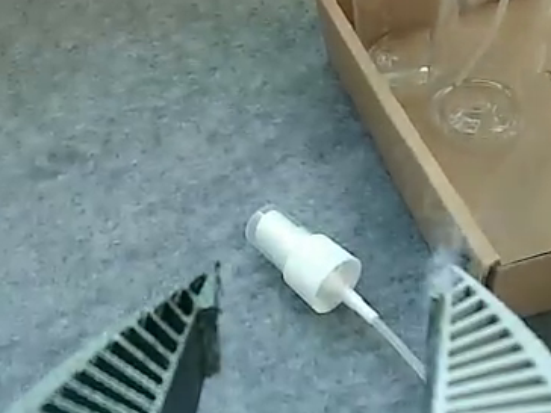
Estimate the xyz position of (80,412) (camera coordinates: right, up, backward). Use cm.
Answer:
(-2.7, -2.8, -9.4)

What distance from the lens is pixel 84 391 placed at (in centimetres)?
9.7

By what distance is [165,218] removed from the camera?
27.6 cm

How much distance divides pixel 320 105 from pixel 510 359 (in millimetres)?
210

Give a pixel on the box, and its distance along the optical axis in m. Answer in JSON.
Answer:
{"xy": [406, 149], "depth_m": 0.230}

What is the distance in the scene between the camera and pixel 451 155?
0.27 metres

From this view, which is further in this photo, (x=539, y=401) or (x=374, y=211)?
(x=374, y=211)

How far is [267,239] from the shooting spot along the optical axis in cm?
24.6

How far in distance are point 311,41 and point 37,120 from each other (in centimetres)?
13.7

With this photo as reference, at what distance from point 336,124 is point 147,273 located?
0.331 feet

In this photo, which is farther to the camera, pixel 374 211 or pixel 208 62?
pixel 208 62

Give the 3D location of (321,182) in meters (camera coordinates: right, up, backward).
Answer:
(0.018, 0.010, -0.275)

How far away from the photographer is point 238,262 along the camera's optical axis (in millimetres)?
258

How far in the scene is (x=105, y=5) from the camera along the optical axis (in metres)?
0.37

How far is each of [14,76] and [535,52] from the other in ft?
0.82

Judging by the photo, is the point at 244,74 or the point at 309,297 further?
the point at 244,74

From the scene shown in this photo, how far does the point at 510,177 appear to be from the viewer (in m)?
0.26

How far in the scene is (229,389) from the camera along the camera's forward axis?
0.754 feet
